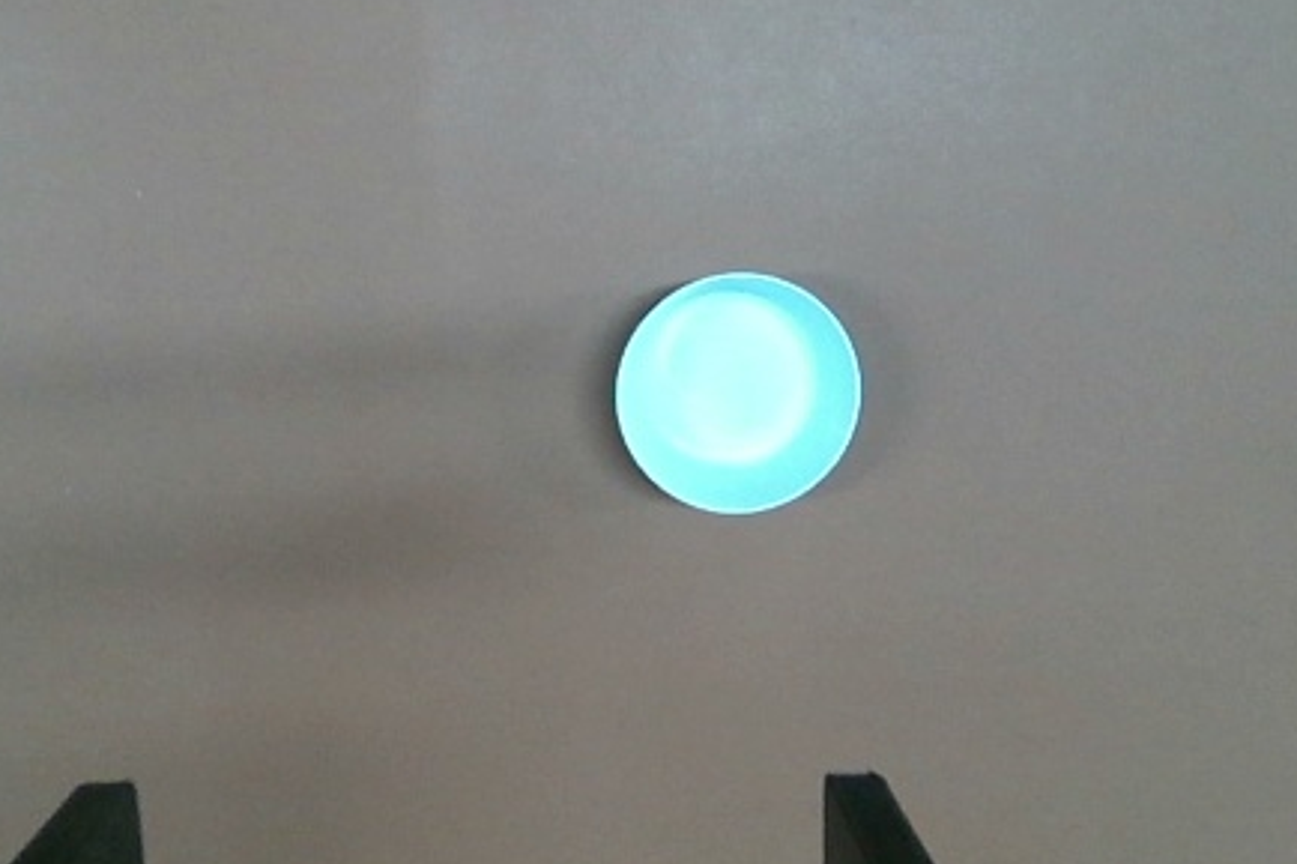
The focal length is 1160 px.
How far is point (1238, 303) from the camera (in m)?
0.600
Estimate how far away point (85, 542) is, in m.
0.635
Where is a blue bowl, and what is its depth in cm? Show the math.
Location: (742, 396)
Edge pixels: (614, 394), (862, 394)
Apparent size = 862 - 614 = 248 px
Physical size: about 12.5 cm
Depth = focal length * physical size / apparent size = 1160 * 12.5 / 248 = 58.5 cm
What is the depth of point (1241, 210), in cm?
59.3
